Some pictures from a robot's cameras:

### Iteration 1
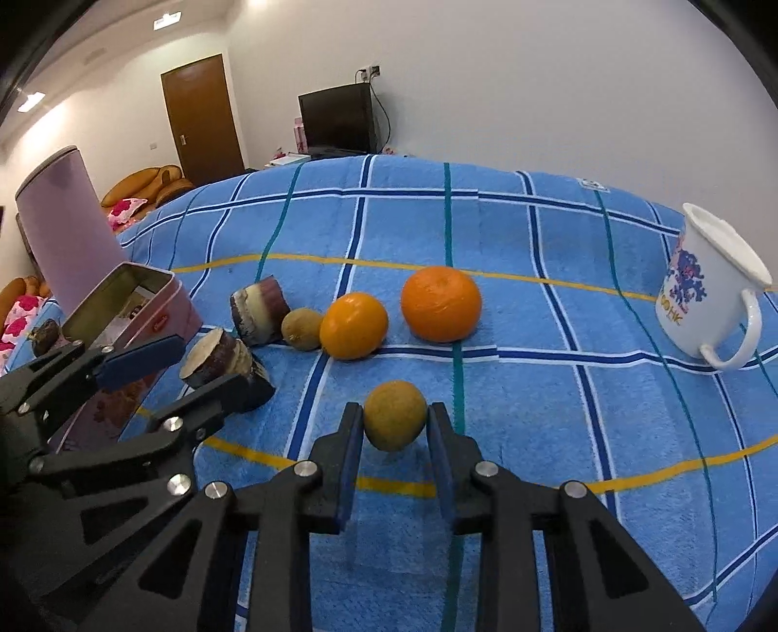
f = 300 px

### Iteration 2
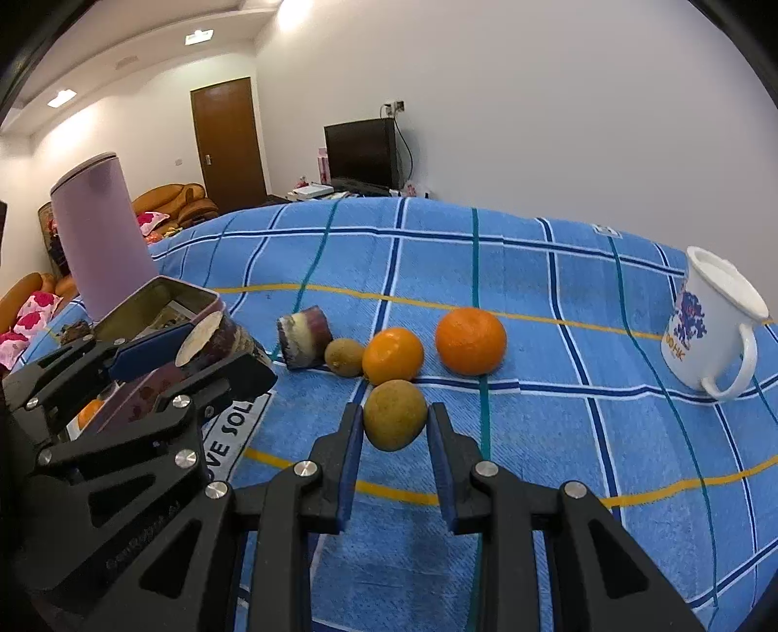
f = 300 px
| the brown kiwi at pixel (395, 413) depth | 4 in |
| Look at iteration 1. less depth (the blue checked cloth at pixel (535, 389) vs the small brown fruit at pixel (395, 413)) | the small brown fruit |

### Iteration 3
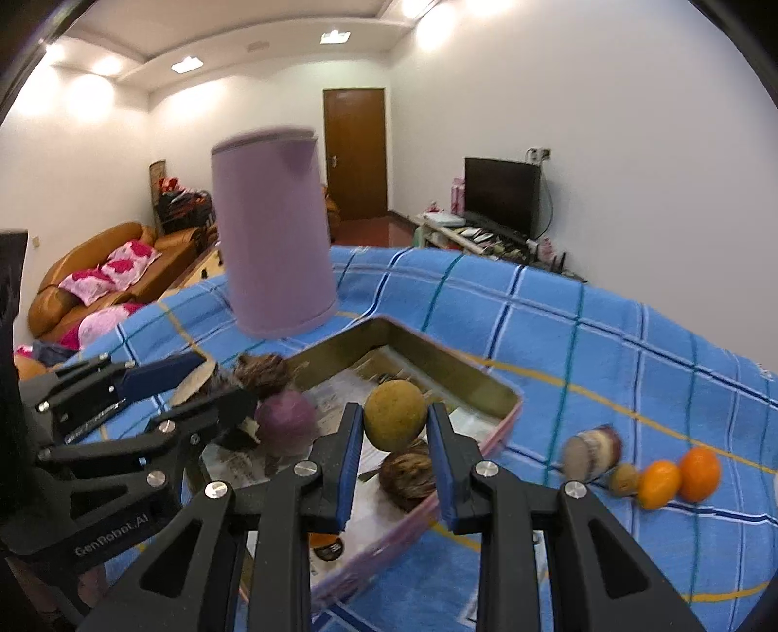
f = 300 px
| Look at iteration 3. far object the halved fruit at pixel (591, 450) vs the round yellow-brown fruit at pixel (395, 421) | the halved fruit |
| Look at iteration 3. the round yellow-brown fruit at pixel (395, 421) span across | 1 in |
